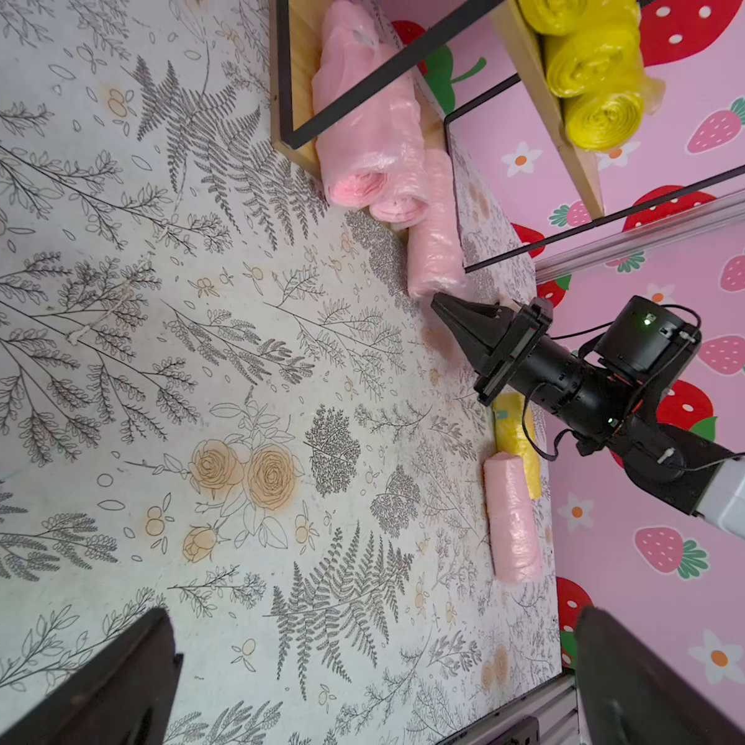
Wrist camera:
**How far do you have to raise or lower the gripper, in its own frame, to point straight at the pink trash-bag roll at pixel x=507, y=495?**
Down: 24.0 centimetres

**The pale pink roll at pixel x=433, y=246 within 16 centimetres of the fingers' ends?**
Nope

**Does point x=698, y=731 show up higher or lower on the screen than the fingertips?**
Lower

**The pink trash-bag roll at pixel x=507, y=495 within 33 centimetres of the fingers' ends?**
Nope

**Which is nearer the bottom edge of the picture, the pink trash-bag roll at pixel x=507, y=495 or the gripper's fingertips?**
The gripper's fingertips

